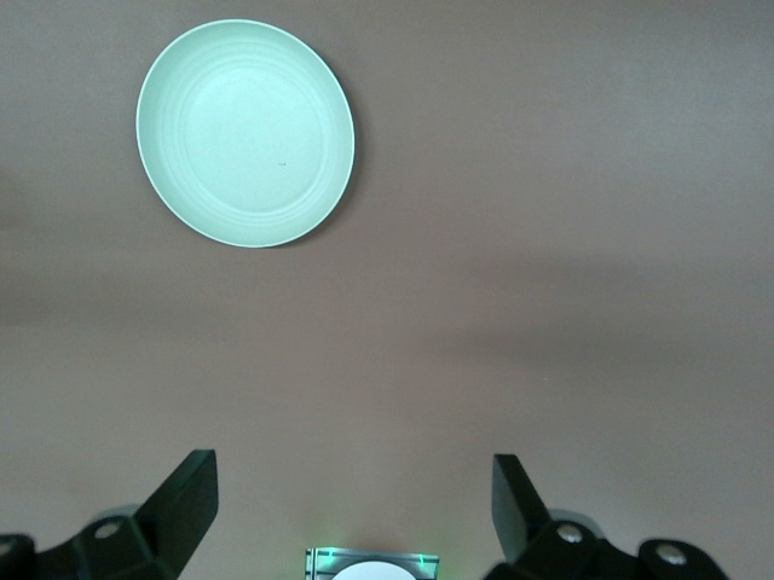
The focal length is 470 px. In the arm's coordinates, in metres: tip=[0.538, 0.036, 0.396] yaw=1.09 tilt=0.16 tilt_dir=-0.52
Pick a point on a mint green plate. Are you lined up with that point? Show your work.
Mint green plate: pixel (246, 129)
Where the gripper would land: (379, 249)
Gap right in the image ≈ -0.142 m
Gap up in the image ≈ 0.134 m
Image right, in the arm's axes = (cos(yaw), sin(yaw)) = (cos(1.09), sin(1.09)) = (0.462, 0.887)
Image up, in the arm's axes = (-sin(yaw), cos(yaw)) = (-0.887, 0.462)
Move = gap right × image right + gap up × image up = -0.142 × (0.462, 0.887) + 0.134 × (-0.887, 0.462) = (-0.184, -0.064) m
Goal = tip + move = (0.538, 0.036) + (-0.184, -0.064) = (0.354, -0.028) m
Distance to move = √((-0.184)² + (-0.064)²) = 0.195 m
Lined up (within 0.02 m)? 0.195 ≥ 0.02, so no
